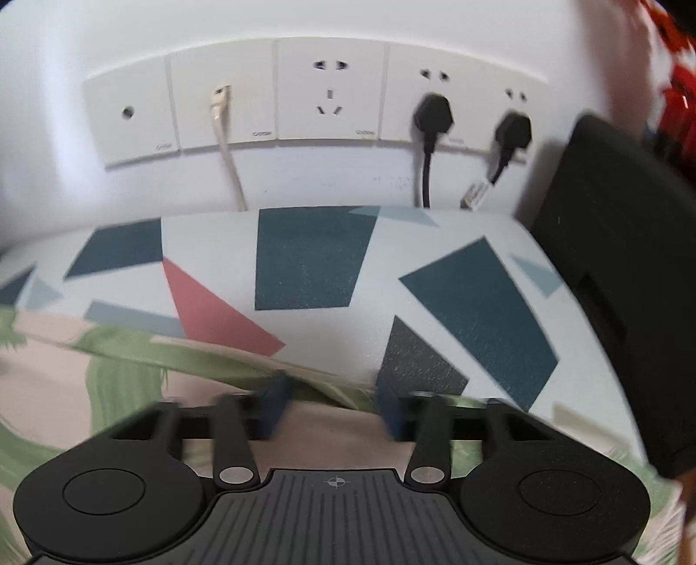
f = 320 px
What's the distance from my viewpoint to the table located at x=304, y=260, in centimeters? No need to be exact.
~24 centimeters
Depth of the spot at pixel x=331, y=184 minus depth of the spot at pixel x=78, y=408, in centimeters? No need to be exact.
~14 centimeters
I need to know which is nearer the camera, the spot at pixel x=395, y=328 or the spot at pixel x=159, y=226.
The spot at pixel x=395, y=328
